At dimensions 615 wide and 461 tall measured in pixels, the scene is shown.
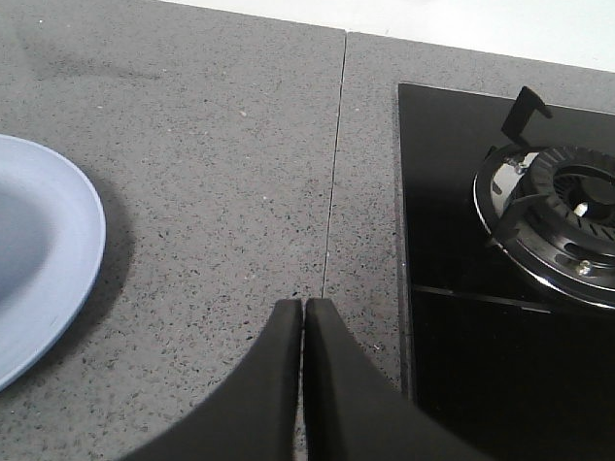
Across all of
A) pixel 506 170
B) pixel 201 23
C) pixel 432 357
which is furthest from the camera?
pixel 201 23

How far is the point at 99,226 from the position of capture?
314 mm

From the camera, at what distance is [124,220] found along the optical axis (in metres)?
0.357

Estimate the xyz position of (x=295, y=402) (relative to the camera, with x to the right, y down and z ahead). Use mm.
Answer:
(-2, 29, 83)

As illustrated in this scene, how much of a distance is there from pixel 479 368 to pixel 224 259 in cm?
18.4

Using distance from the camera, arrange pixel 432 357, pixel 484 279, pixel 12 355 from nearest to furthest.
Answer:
pixel 12 355 → pixel 432 357 → pixel 484 279

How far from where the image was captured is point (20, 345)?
0.910 ft

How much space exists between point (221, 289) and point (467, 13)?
43.7 centimetres

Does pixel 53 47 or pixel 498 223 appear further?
pixel 53 47

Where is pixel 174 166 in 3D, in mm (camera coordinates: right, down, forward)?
(-111, -54, 399)

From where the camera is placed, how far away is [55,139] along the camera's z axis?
0.402 m

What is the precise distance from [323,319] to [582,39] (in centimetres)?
60.6

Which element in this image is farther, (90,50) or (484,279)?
(90,50)

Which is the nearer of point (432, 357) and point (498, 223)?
point (432, 357)

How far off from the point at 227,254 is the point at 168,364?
0.289 feet

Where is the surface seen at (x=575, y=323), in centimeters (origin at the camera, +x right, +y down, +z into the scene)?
(18.6, 6.5, 34.0)

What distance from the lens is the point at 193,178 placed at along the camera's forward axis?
0.393 metres

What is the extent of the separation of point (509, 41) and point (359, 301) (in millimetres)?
414

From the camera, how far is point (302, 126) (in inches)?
17.80

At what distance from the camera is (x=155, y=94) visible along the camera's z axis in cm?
45.7

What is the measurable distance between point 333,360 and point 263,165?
337 millimetres

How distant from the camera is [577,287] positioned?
35.2 cm

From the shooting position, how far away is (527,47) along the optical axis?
1.879 ft
